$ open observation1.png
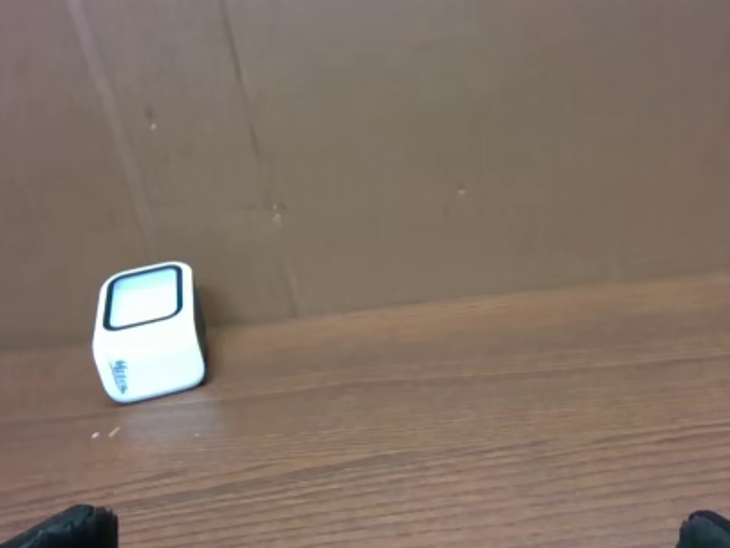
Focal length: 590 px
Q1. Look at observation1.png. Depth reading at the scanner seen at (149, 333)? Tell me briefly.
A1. The depth is 51.6 cm.

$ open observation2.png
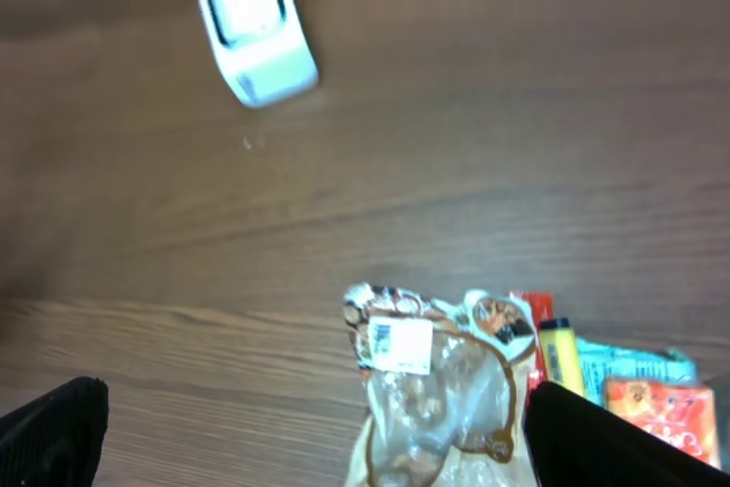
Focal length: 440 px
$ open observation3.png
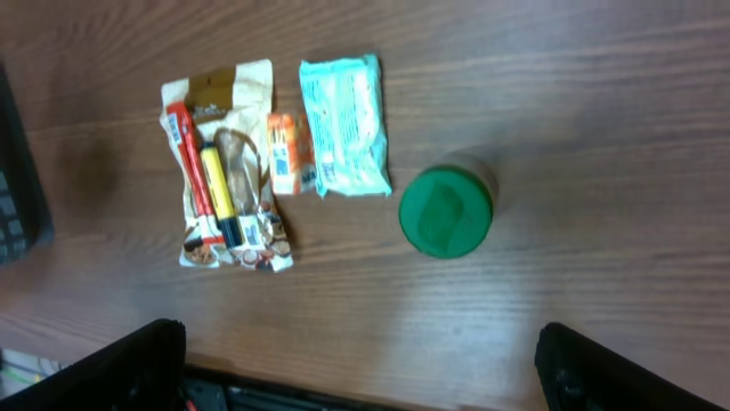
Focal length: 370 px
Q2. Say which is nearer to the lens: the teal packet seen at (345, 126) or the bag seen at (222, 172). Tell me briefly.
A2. The teal packet, by the look of it.

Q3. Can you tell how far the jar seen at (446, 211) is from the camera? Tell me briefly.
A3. Close to 25.8 cm.

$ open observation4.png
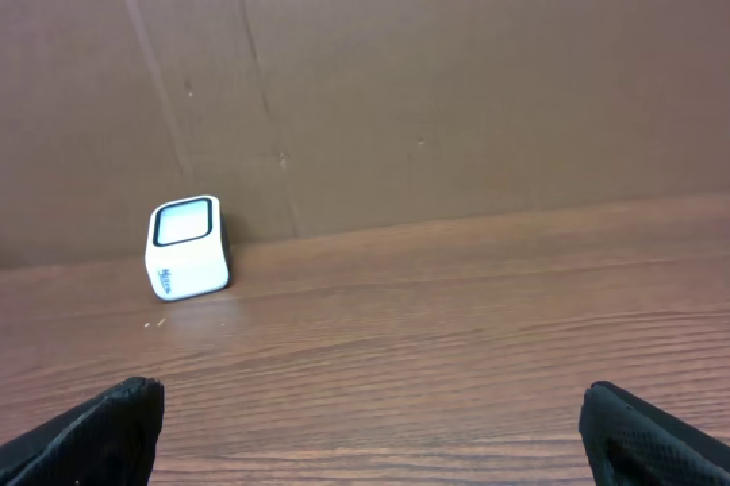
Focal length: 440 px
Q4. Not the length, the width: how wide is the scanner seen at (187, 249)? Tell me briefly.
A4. Somewhere near 9.2 cm.

